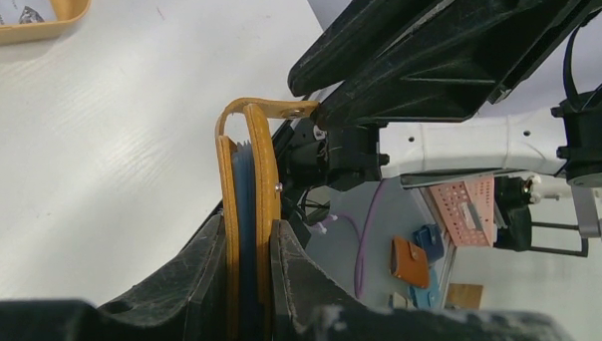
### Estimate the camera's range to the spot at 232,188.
Somewhere near 0.122 m.

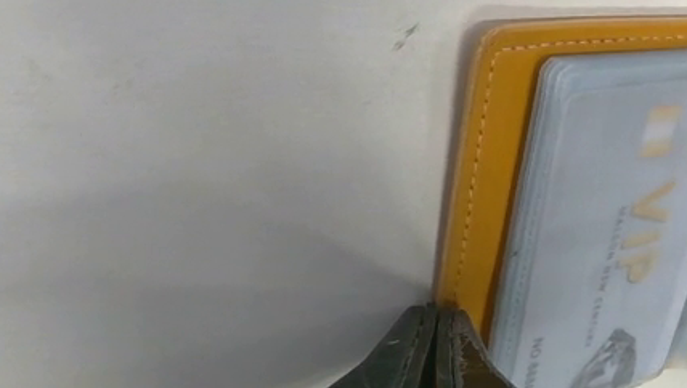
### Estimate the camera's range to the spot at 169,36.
Somewhere near 0.106 m.

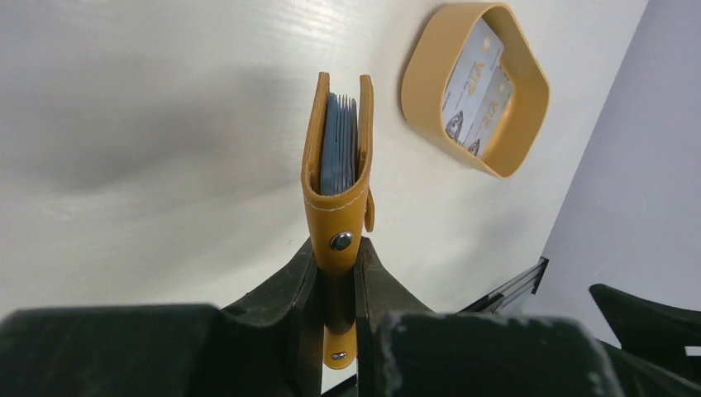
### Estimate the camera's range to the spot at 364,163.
Somewhere near 0.102 m.

